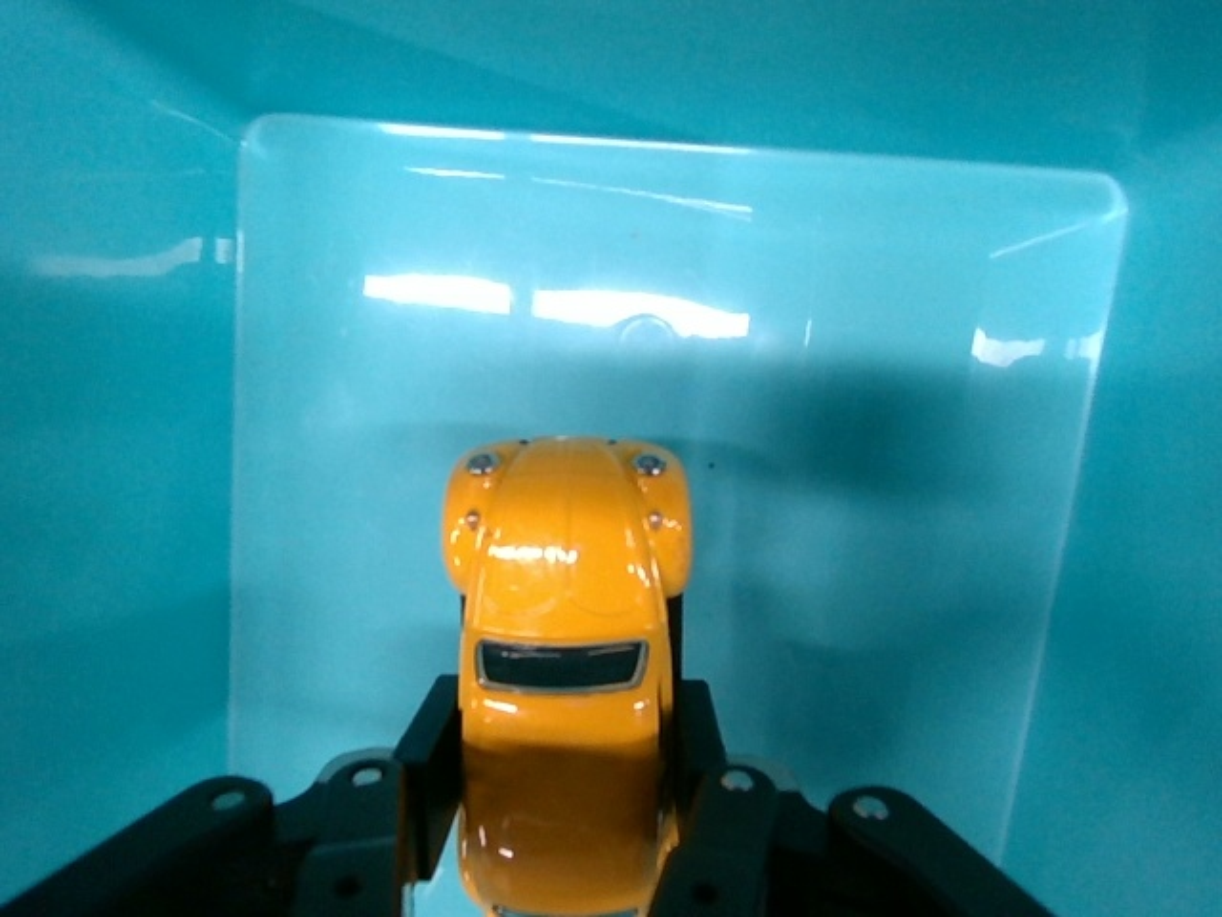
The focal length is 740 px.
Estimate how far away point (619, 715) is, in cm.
12.3
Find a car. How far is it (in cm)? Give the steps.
Pixel: (566, 530)
Edges: (459, 677), (676, 677)
Size in pixels = 676 − 459 = 217 px
True size ≈ 3.7 cm
Distance = focal length × true size ÷ size in pixels = 740 × 3.7 ÷ 217 = 12.6 cm
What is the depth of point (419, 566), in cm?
20.3
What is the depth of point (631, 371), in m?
0.190
